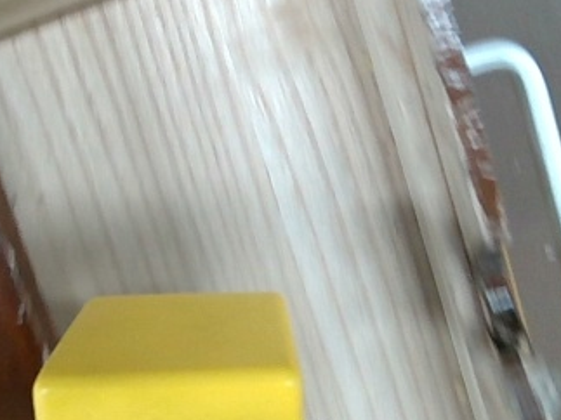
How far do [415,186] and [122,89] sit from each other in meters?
0.125

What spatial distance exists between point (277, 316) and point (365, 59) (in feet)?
0.462

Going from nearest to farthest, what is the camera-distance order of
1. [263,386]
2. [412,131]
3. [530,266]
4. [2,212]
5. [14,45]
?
1. [263,386]
2. [2,212]
3. [412,131]
4. [14,45]
5. [530,266]

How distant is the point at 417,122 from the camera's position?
24.6 cm

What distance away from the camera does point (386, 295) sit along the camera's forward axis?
28.5 cm

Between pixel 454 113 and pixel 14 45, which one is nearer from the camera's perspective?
pixel 454 113

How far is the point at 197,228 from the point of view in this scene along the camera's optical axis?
0.936ft

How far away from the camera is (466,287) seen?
0.247 meters

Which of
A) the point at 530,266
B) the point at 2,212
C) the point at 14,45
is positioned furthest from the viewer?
the point at 530,266

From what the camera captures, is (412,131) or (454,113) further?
(412,131)

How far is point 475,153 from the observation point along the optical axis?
0.215 meters

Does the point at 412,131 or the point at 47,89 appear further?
the point at 47,89

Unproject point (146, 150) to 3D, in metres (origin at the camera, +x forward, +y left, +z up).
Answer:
(0.280, 0.056, 0.025)

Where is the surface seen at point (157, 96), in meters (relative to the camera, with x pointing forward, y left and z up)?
(0.275, 0.051, 0.047)

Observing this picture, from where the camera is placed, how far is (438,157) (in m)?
0.244

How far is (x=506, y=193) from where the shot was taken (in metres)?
0.389

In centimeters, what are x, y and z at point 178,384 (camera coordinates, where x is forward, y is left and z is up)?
(12.5, 1.9, -3.3)

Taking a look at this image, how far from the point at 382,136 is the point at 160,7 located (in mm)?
103

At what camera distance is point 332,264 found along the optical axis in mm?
284

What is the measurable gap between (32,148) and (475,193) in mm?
182

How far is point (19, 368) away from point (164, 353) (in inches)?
3.60

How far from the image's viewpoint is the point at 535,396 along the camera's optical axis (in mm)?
227

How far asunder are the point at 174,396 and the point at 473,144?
0.131 metres
